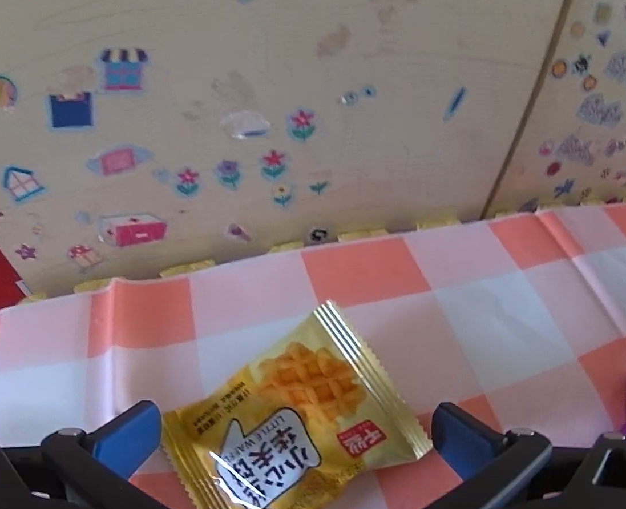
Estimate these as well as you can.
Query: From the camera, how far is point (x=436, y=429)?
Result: 12.2 centimetres
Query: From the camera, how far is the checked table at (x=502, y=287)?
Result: 19.8 centimetres
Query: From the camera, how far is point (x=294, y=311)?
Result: 18.5 centimetres
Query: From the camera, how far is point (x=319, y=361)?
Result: 15.1 centimetres
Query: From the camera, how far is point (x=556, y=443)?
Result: 14.2 centimetres
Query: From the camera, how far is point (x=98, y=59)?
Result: 12.1 centimetres
